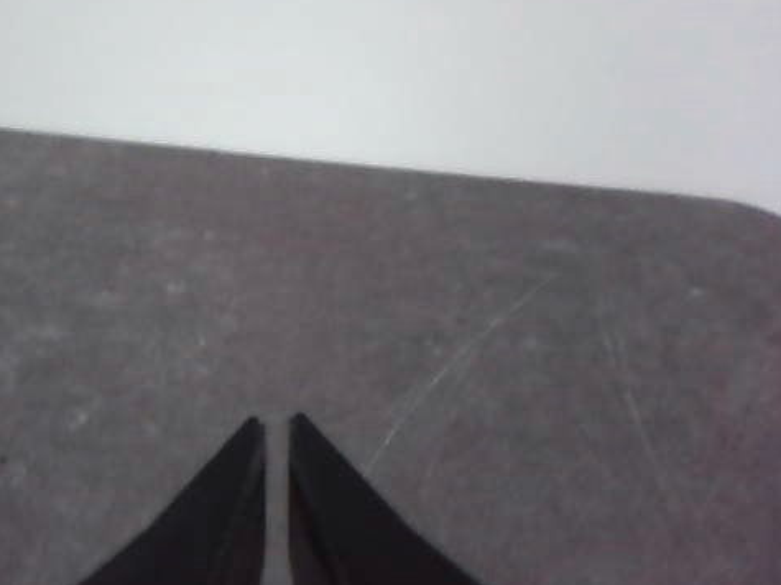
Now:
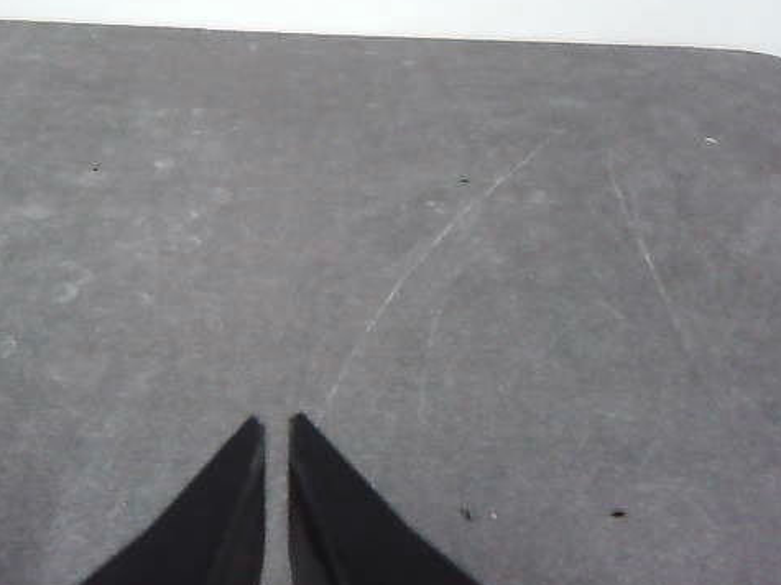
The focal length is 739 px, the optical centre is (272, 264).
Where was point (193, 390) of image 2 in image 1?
hidden
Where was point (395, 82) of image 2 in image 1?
[397, 216]
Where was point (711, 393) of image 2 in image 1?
[693, 560]
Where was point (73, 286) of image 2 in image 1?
[83, 413]
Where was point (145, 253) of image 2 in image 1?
[154, 381]
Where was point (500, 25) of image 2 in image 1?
[498, 164]
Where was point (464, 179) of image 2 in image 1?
[461, 320]
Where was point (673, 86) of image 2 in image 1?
[660, 233]
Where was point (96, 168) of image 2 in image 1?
[111, 289]
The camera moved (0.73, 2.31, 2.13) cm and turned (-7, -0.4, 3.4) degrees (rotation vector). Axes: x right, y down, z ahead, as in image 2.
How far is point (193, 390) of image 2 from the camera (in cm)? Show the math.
Match in image 1: hidden, so can't triangulate
Depth ≈ 29.8 cm
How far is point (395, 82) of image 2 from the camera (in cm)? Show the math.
Match in image 1: (397, 216)
Lens distortion: small
Corrected for the turn = (397, 216) rotated by (7, 0.4, -3.4) degrees = (399, 116)
Parallax in y = 116 − 82 = 34 px
Pixels from centre = 116 − 264 = -148 px
Depth = (focal length × move down − pixels from centre × move ahead) ÷ parallax = (739 × 2.31 − (-148) × 2.13) ÷ 34 = (1707.09 − (-315.24)) ÷ 34 = 2022.33 ÷ 34 = 59.5 cm
